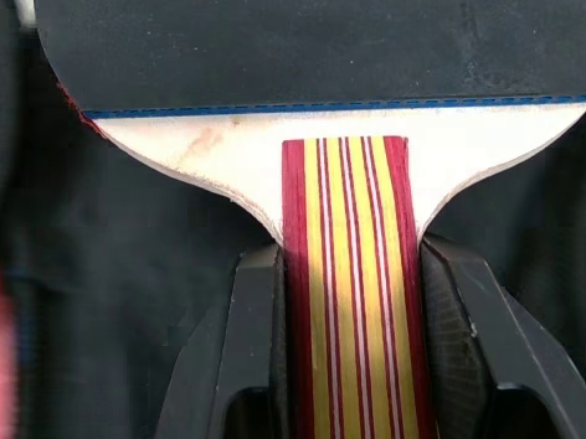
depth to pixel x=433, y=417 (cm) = 8
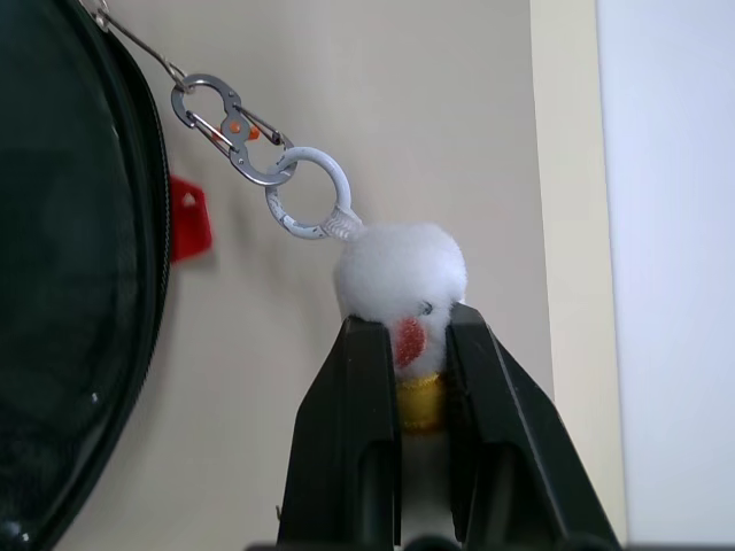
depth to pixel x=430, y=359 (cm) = 8
